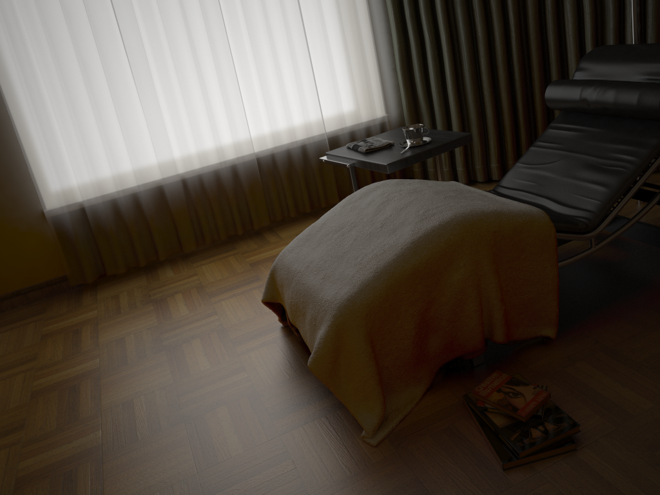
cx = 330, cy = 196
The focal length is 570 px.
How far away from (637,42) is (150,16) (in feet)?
7.73

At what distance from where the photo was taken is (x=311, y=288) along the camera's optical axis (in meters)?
1.82

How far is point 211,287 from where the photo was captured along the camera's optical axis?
9.34ft

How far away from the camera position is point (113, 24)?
9.61ft

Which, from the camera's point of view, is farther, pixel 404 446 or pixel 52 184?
pixel 52 184

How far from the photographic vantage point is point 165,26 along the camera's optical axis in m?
2.99

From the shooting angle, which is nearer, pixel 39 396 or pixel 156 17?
pixel 39 396

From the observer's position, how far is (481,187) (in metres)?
3.44

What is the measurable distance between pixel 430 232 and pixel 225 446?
899mm

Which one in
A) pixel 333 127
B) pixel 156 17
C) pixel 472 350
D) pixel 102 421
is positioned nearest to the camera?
pixel 472 350

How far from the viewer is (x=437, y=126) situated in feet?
11.5

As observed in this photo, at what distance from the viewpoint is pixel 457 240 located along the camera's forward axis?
1714 millimetres

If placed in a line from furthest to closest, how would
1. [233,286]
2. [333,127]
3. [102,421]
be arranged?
[333,127] → [233,286] → [102,421]

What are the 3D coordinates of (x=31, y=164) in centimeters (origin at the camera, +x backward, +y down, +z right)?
(-290, -16, -152)

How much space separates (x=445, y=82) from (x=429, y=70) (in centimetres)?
12

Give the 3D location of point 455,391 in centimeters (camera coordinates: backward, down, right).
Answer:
(-175, 60, 39)

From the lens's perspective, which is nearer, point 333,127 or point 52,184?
point 52,184

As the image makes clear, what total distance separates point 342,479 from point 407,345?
42 cm

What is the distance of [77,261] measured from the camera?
308 centimetres

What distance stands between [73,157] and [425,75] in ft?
6.69

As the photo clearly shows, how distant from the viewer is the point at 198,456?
1.71 m

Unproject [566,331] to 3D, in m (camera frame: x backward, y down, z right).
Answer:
(-1.93, 0.46, 0.80)

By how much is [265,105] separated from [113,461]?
6.76ft
